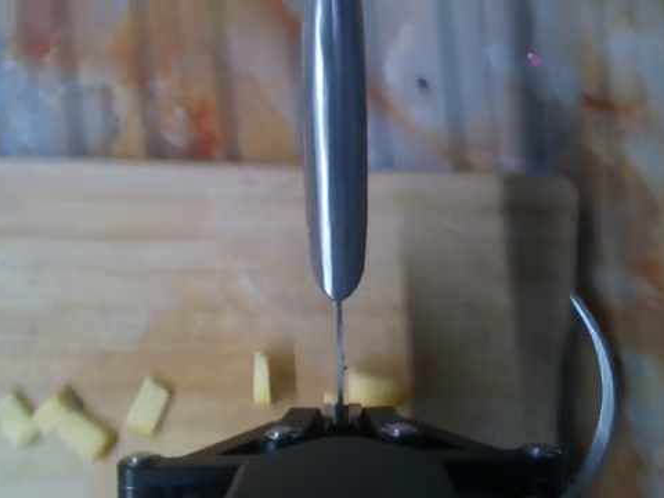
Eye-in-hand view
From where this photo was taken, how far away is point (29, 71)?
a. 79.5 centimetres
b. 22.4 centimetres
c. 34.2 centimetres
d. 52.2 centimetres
c
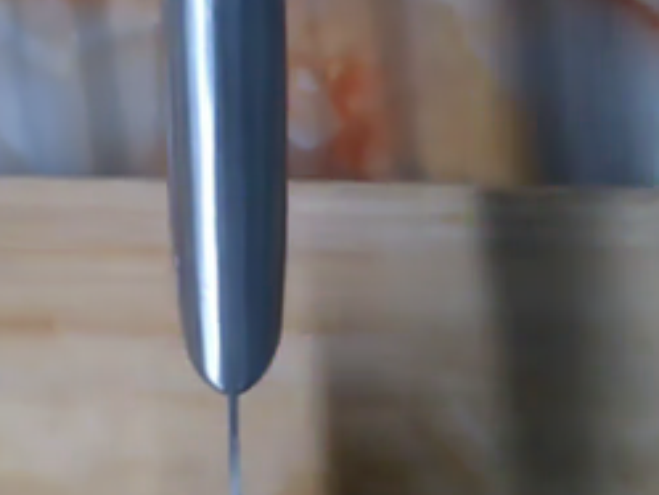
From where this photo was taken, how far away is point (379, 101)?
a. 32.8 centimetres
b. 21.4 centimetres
a
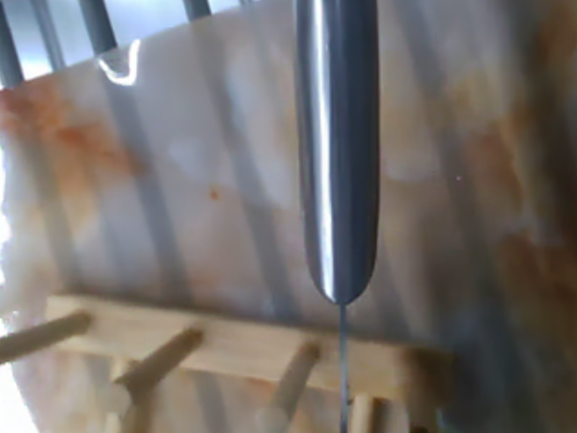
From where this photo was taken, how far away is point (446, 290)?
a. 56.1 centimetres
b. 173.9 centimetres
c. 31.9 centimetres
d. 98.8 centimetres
c
